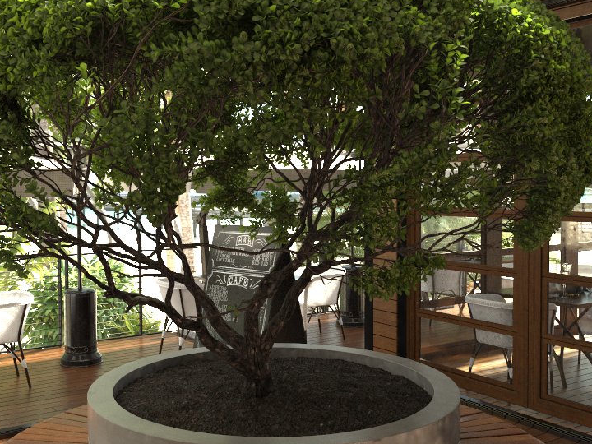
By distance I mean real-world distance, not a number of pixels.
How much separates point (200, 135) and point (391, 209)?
0.61m

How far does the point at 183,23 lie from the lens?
1.96 metres

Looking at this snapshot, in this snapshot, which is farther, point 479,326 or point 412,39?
point 479,326

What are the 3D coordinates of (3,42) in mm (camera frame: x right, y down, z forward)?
(-849, -522, 2072)

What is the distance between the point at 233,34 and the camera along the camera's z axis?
188cm

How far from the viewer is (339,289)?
26.4 feet

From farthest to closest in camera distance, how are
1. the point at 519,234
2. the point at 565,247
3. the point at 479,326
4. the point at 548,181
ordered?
the point at 479,326, the point at 565,247, the point at 519,234, the point at 548,181

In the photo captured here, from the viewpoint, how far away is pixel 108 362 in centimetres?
707

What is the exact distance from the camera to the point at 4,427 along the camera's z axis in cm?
516

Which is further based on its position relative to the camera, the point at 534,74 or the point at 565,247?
the point at 565,247

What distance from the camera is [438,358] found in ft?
20.8

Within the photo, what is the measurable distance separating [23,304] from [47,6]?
4.56 metres

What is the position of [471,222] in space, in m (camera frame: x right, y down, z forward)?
(1.42, 0.00, 6.00)

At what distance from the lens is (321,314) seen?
9698 millimetres

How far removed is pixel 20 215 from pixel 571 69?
169cm

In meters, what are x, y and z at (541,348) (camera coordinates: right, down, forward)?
(1.80, 0.93, 5.49)

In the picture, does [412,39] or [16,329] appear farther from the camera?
[16,329]

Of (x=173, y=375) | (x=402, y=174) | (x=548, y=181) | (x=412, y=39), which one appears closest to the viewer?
(x=412, y=39)

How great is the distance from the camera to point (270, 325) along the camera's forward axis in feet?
10.1

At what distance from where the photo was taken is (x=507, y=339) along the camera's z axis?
5.75 m

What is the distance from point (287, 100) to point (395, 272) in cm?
63

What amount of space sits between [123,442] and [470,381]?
398cm

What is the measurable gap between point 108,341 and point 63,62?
6475 mm
